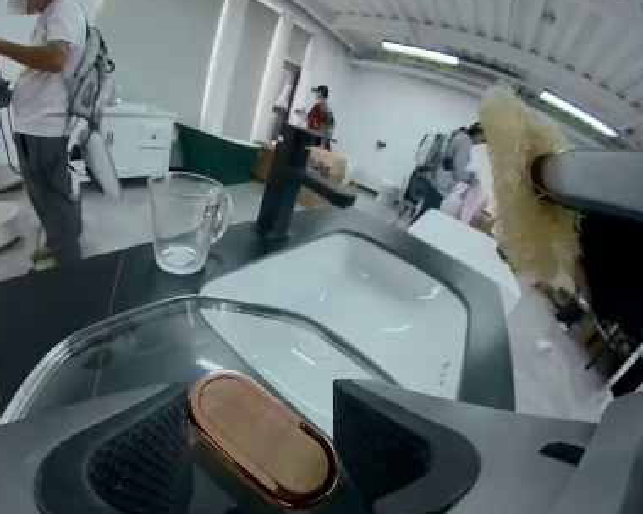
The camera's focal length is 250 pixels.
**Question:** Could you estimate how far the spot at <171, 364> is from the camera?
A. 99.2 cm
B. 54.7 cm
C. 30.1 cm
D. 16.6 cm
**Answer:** D. 16.6 cm

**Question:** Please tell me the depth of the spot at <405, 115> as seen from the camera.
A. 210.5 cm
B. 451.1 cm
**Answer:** B. 451.1 cm

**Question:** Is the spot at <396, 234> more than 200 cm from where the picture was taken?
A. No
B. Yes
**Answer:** A. No

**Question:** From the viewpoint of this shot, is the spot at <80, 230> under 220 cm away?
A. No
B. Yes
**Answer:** B. Yes

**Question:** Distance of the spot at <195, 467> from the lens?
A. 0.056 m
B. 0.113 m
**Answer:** B. 0.113 m

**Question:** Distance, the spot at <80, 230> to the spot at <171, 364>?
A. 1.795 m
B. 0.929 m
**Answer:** A. 1.795 m

